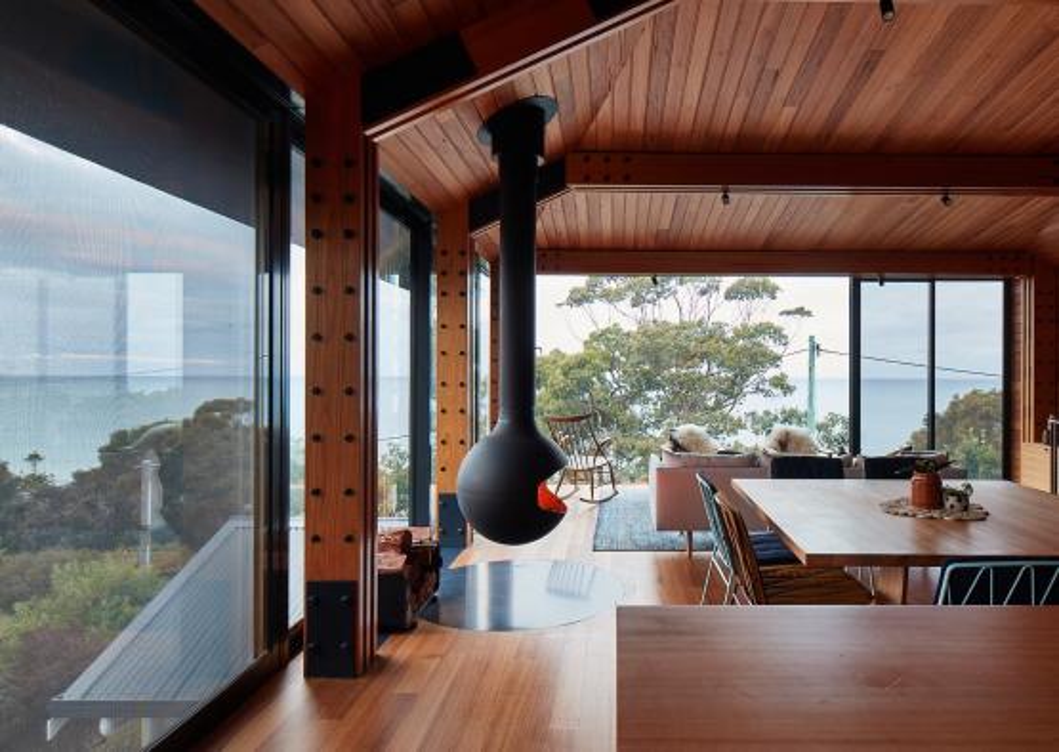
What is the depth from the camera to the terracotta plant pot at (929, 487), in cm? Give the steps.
Opposite edges: (931, 458), (926, 510)
Actual span across the line of sight: about 22.3 cm
Span in pixels = sqrt((931 - 926)^2 + (510 - 458)^2) = 52 px
Focal length: about 680 px
Depth = focal length * actual span / span in pixels = 680 * 22.3 / 52 = 291.6 cm
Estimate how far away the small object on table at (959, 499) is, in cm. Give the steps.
Opposite edges: (962, 482), (962, 512)
Actual span across the line of sight: about 12.6 cm
Span in pixels = 512 - 482 = 30 px
Depth = focal length * actual span / span in pixels = 680 * 12.6 / 30 = 285.6 cm
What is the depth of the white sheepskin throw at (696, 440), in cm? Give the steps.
Opposite edges: (668, 439), (718, 444)
Actual span across the line of sight: about 39.6 cm
Span in pixels = sqrt((718 - 668)^2 + (444 - 439)^2) = 50 px
Depth = focal length * actual span / span in pixels = 680 * 39.6 / 50 = 538.6 cm
